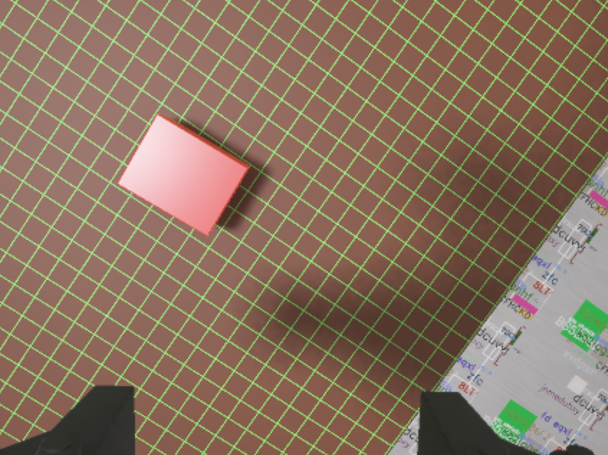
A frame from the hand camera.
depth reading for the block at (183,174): 23.9 cm
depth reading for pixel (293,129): 27.2 cm
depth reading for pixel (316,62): 26.9 cm
